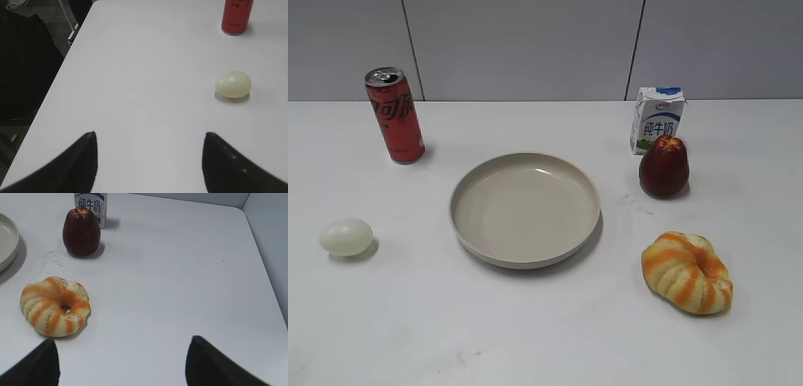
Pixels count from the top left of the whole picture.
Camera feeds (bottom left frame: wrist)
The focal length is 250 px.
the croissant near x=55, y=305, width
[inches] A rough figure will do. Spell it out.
Four inches.
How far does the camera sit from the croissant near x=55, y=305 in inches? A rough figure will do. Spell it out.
Fifteen inches.
